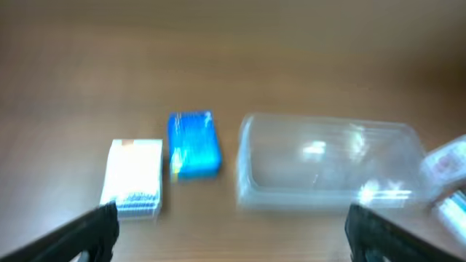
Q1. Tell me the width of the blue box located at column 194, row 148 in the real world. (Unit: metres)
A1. Something like 0.084 metres.

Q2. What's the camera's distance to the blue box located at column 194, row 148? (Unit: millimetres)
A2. It's roughly 411 millimetres from the lens.

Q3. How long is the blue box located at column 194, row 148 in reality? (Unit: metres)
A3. 0.124 metres, roughly.

